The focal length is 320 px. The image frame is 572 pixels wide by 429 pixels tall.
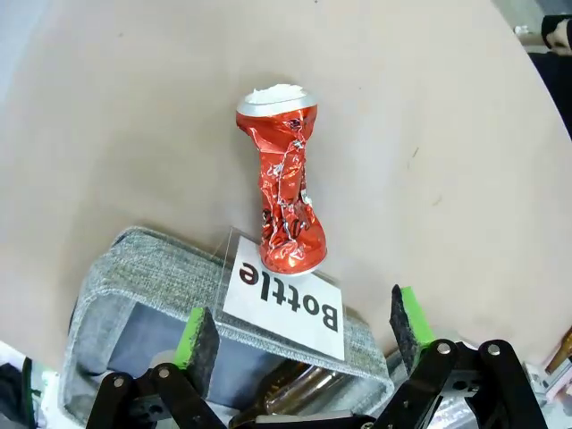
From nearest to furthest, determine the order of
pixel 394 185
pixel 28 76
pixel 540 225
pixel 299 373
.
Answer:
pixel 28 76, pixel 394 185, pixel 299 373, pixel 540 225

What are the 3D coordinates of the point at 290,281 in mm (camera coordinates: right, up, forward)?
(3, -51, 261)

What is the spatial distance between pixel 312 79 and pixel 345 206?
0.107 m

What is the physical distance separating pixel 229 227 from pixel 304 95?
0.122 metres

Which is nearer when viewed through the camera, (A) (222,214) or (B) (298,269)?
(B) (298,269)

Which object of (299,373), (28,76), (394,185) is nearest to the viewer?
(28,76)

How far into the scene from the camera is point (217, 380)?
33.0cm

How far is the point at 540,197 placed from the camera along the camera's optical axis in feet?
1.019

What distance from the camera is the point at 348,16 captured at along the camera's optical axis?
0.201m

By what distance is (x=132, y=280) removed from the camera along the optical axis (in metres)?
0.185

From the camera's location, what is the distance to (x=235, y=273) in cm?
22.8

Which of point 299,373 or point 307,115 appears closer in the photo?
point 307,115

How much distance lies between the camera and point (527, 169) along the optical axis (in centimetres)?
28.9

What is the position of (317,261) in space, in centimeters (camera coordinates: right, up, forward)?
(2.3, -3.0, 22.9)

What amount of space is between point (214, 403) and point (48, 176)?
1.031 ft

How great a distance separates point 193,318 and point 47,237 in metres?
0.203

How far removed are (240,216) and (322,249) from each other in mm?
70

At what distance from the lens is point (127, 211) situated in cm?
23.5

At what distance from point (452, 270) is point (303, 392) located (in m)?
0.208

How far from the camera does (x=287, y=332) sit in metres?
0.226

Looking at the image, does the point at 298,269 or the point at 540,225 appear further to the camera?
the point at 540,225

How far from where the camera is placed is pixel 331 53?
212mm

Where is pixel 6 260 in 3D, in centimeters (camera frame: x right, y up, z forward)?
(-27.1, -4.0, 22.8)
